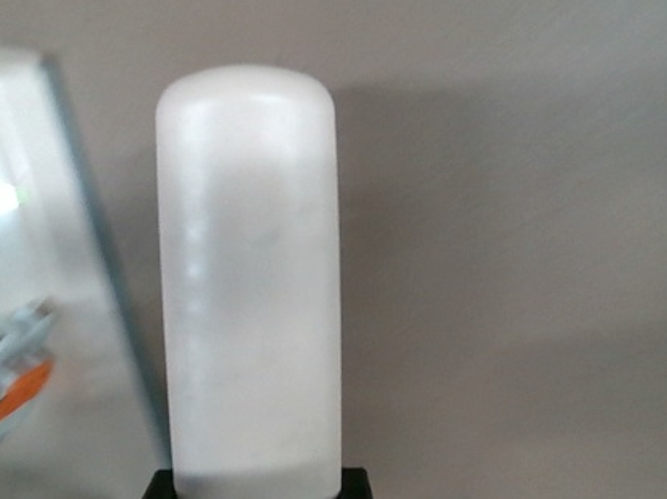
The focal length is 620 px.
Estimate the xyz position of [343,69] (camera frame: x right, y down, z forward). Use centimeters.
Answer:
(0.3, -5.9, 20.7)

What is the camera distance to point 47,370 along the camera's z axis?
0.233 m

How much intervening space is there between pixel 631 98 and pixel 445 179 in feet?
0.201

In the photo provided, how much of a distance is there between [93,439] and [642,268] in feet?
0.705

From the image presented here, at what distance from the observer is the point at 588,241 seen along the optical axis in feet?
0.681

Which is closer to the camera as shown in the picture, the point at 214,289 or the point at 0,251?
the point at 214,289

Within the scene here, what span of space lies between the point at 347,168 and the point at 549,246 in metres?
0.073

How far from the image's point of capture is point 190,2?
0.209 meters

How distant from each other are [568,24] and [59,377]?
0.224 metres

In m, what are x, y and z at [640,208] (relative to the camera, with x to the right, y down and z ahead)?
(0.099, -0.013, 0.204)

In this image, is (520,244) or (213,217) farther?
(520,244)

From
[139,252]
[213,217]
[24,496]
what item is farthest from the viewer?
[24,496]

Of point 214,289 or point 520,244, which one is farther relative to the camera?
point 520,244

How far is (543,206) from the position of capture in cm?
20.7

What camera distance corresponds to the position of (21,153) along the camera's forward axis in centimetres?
22.6

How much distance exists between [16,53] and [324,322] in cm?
16.6

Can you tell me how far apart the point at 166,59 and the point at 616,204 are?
15.8 centimetres

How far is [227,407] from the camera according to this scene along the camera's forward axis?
0.127 meters

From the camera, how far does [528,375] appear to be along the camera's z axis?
218 mm

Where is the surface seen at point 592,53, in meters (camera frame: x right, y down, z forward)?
(0.080, -0.061, 0.198)

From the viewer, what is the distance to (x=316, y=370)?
0.131 meters

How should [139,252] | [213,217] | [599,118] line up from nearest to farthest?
[213,217], [599,118], [139,252]

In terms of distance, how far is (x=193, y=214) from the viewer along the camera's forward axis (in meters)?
0.126
